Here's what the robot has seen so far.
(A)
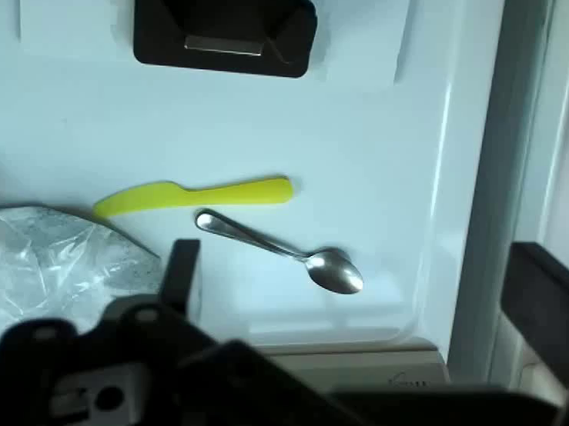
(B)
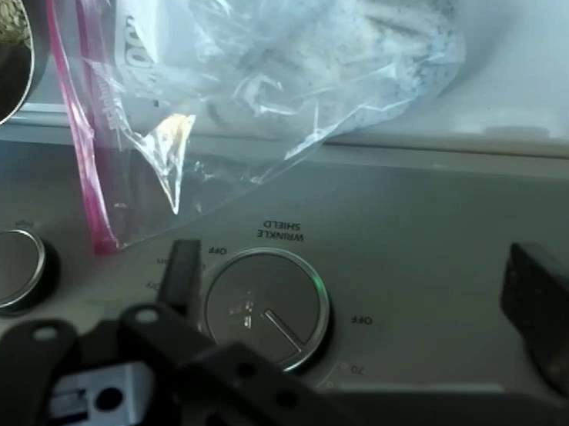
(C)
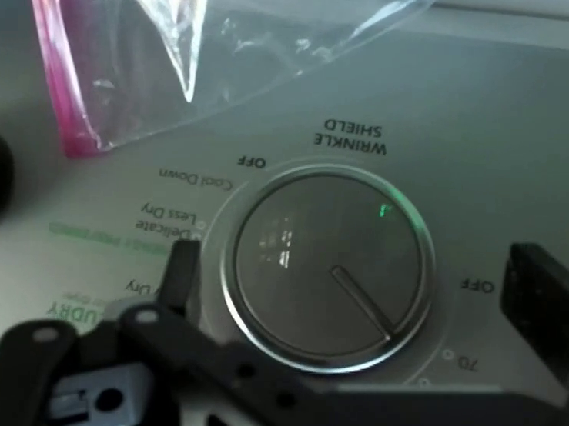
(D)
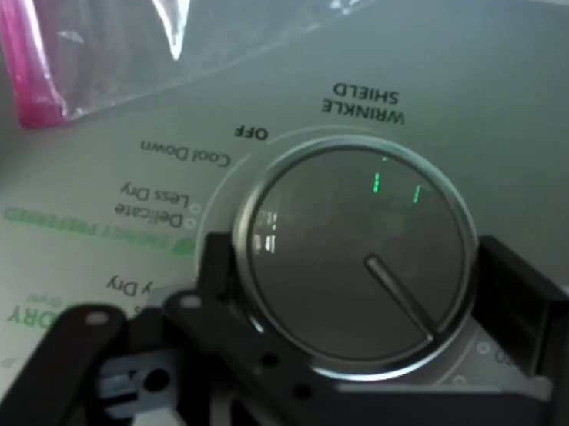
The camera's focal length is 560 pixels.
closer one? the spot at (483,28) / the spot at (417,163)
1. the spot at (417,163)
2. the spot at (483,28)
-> 1
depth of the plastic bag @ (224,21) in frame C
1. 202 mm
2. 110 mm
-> 1
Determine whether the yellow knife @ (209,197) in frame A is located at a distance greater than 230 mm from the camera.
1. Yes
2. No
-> 1
